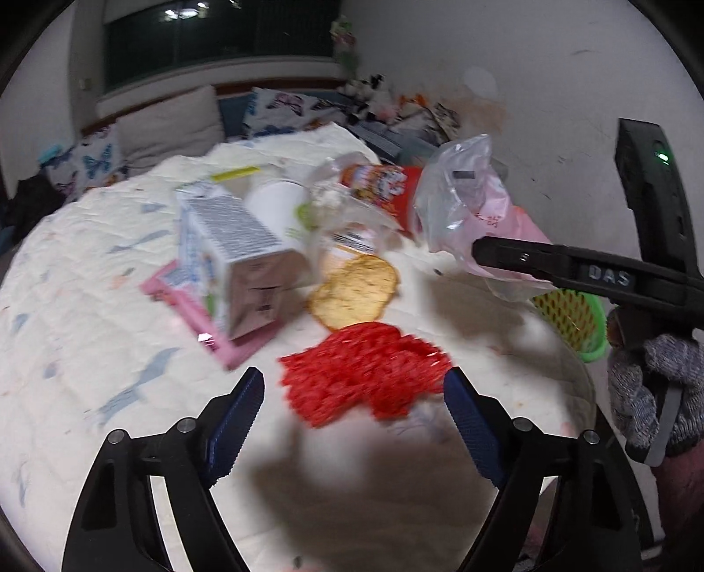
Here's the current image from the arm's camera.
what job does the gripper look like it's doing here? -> It looks like handheld grippers are being used to pick up or sort food packaging and other odds and ends.
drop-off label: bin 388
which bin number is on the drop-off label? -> Bin 388
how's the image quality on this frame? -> A bit soft and blurry, with wide-angle distortion
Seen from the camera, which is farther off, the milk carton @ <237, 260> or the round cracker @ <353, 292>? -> The round cracker, by depth.
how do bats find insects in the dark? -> Most insect-eating bats use echolocation, making high-pitched calls and listening for the echoes.
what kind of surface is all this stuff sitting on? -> It's on a white quilted cover with a faint bluish pattern, which looks like bedding.
